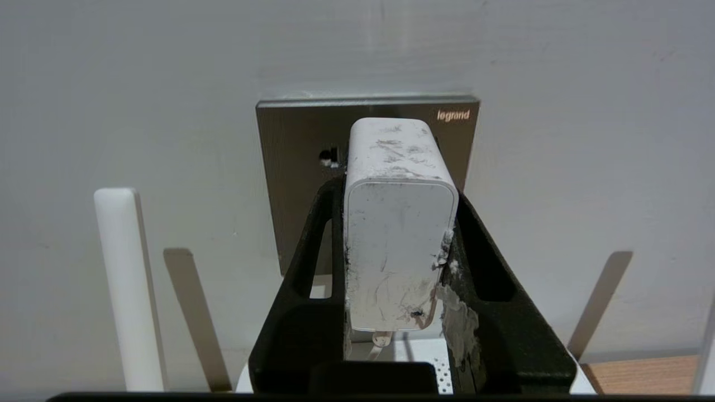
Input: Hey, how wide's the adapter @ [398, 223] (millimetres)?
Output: Around 33 mm.
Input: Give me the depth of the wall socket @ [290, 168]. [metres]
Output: Around 0.156 m.
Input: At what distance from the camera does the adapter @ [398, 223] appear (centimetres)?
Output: Around 10.7 cm.
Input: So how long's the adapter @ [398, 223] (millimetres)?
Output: Around 77 mm.
